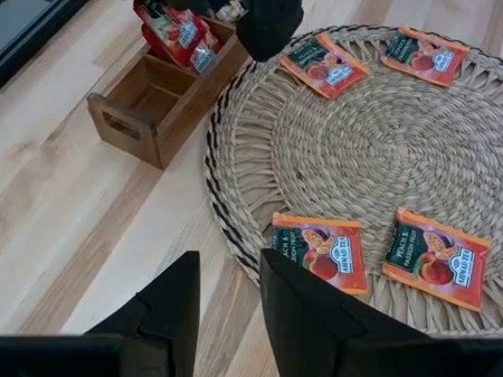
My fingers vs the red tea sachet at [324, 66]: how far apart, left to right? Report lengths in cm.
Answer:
right 12.6 cm
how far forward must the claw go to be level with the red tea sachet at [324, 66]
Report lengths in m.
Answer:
0.326 m
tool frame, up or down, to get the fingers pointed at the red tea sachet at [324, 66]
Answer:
up
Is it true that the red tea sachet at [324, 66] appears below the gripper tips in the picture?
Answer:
no
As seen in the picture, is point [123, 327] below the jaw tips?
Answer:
yes
